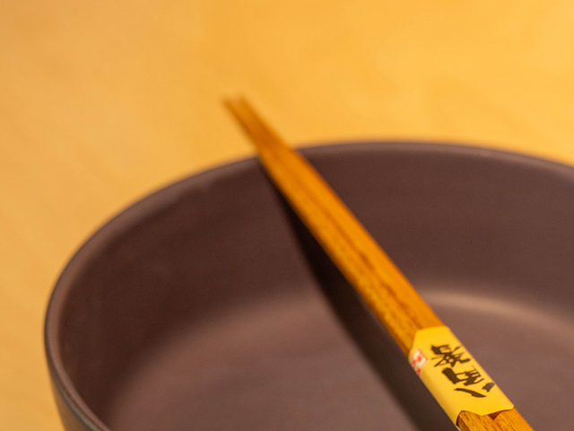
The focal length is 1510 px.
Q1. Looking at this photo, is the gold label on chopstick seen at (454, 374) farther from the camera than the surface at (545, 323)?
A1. no

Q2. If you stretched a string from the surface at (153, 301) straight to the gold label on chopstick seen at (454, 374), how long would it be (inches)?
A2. roughly 4.7 in

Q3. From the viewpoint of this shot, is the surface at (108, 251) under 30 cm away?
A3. no

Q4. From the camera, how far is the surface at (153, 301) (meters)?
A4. Approximately 0.460 m.

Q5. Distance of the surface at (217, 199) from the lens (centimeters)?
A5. 47.1 cm from the camera.

